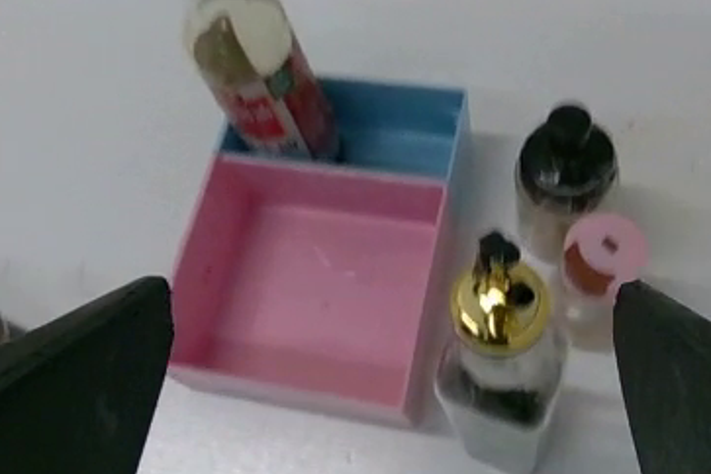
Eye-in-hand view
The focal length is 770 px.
How far ahead, along the approach direction, is the gold-spouted bottle from the gripper fingers, in millimetres? Roughly is fine. Number only.
Answer:
54
Does the TCP fall short of the pink-lidded jar at (x=604, y=259) after 300 millimetres along its heading? Yes or no?
Answer:
no
I need to center on the pink-lidded jar at (x=604, y=259). Shift left or right?
Answer:
right
Is the black-capped jar at (x=565, y=169) positioned to the left or right of the gripper in this frame?
Answer:
right
how much to nudge the hand left or right for the gold-spouted bottle
Measure in millimetres. Roughly is fine.
Answer:
34 right
How far forward along the gripper's pointing direction does the black-capped jar at (x=565, y=169) sit relative to the gripper's fingertips, in millimetres? Roughly is fine. Number only.
Answer:
224
